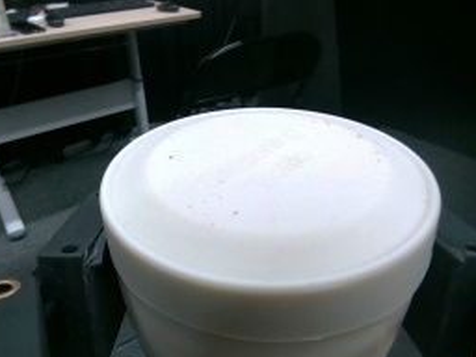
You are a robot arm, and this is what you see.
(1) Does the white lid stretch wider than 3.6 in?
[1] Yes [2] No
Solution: [2]
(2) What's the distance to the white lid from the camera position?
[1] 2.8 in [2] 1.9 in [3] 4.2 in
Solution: [1]
